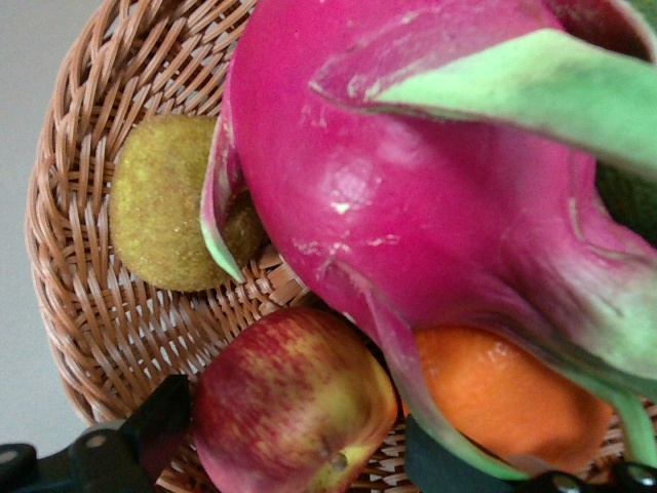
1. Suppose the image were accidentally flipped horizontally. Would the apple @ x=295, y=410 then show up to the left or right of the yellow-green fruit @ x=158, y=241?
left
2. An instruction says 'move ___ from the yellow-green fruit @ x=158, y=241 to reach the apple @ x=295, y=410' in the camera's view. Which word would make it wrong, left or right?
left
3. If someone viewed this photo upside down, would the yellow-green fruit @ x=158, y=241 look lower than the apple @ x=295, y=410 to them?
yes
